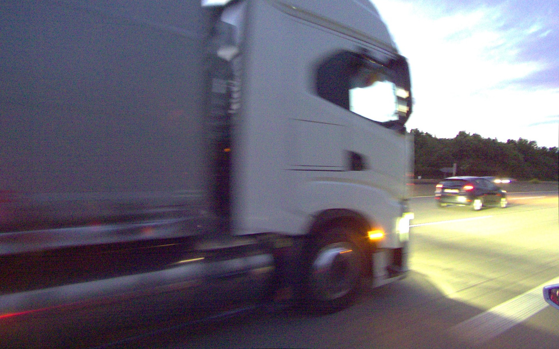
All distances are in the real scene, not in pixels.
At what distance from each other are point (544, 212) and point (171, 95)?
15889 mm

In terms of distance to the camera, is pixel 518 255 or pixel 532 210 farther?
pixel 532 210

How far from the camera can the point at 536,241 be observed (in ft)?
22.3

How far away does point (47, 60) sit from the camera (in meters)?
1.74

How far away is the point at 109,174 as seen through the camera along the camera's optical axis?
6.33 ft

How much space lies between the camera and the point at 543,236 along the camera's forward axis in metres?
7.38

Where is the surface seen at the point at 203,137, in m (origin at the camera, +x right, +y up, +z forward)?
(-0.62, 0.29, 2.25)

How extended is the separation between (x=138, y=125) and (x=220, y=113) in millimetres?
609

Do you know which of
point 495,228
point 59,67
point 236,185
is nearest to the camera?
point 59,67

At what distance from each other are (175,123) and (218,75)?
0.50m

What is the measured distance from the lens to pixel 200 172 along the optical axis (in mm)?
2224

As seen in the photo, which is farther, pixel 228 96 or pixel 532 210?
pixel 532 210

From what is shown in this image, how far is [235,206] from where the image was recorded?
7.85ft

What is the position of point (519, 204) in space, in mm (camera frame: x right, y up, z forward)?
(13291, -1464, 16004)

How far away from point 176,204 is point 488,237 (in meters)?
7.73

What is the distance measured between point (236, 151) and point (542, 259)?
20.1ft

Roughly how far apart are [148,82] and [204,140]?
54 centimetres

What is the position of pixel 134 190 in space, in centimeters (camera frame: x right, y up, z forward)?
(-103, -9, 200)

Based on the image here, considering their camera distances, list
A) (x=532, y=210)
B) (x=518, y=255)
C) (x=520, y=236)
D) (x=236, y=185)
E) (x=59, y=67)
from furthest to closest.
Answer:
(x=532, y=210), (x=520, y=236), (x=518, y=255), (x=236, y=185), (x=59, y=67)

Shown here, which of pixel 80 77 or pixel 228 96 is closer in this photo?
pixel 80 77

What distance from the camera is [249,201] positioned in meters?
2.46

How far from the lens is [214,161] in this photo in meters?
2.29

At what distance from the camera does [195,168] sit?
2209 mm
